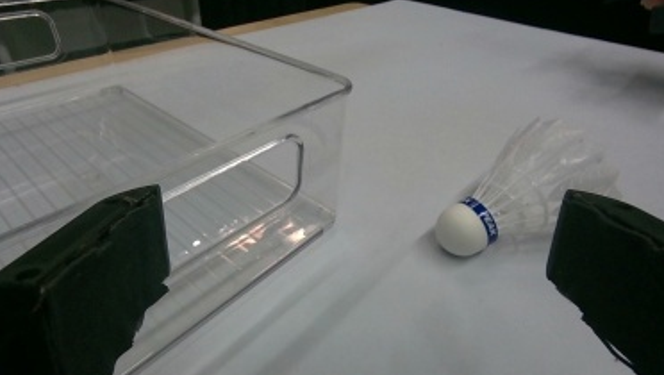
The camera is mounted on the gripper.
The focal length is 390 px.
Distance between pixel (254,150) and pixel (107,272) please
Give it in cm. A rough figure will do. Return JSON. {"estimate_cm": 7}
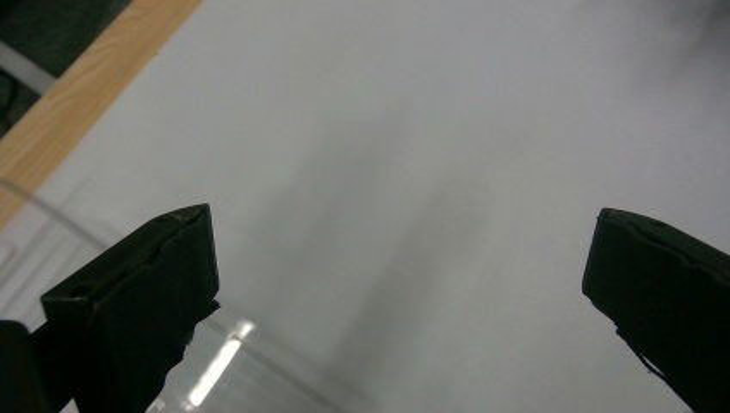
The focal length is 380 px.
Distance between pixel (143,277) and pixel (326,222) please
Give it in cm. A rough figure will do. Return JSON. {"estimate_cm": 20}
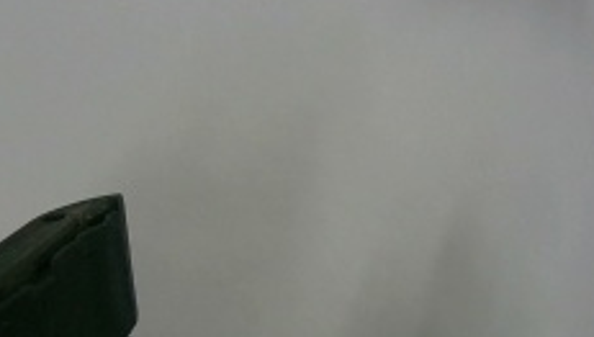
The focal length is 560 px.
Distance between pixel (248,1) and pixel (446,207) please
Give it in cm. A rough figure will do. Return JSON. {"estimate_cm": 12}
